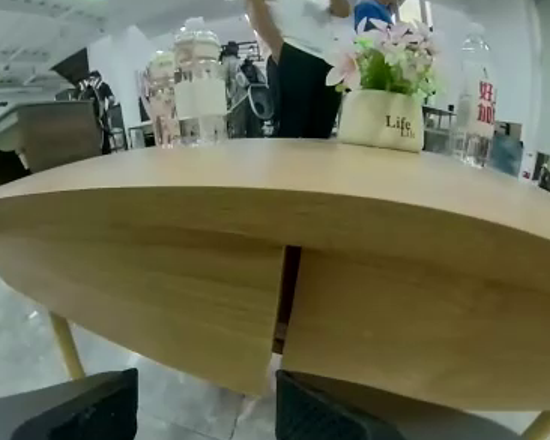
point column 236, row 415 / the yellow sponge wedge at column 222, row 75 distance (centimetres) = no yellow sponge wedge in view
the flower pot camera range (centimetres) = 29.7
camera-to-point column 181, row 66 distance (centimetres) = 29.1
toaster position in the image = no toaster in view
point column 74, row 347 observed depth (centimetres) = 29.4
